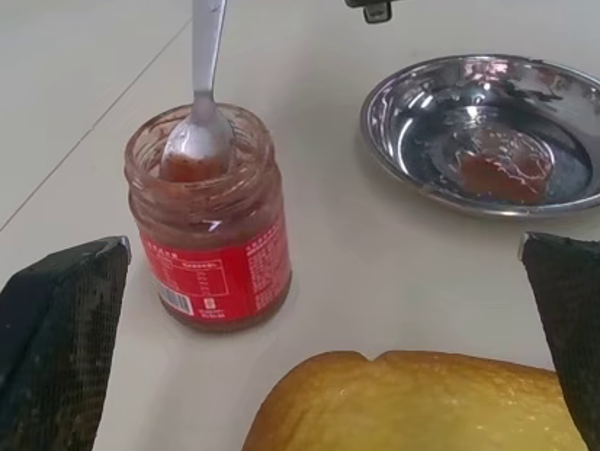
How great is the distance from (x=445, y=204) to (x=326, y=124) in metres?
0.111

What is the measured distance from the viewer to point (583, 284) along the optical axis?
0.083 metres

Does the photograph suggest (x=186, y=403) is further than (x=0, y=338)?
Yes

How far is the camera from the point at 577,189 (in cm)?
28.2

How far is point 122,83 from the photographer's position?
1.337ft

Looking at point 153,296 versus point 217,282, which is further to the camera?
point 153,296

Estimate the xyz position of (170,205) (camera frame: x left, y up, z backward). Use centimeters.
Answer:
(4.5, 0.7, -20.0)

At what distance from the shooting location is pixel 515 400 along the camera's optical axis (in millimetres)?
188

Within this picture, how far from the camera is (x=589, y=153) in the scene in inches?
11.70

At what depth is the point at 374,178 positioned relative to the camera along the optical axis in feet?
1.004

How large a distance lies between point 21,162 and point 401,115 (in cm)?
23.1

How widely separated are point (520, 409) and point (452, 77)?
0.685 ft

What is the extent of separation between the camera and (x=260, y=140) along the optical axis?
0.212 meters

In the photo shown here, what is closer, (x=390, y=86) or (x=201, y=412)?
(x=201, y=412)

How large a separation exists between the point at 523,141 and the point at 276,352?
178 mm

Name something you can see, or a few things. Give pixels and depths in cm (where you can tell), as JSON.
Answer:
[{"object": "jar", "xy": [209, 221], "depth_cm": 20.3}, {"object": "silvery spoon", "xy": [204, 69]}]

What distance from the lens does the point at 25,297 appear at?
0.232 feet

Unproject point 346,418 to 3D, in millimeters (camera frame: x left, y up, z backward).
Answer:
(-15, -62, -188)
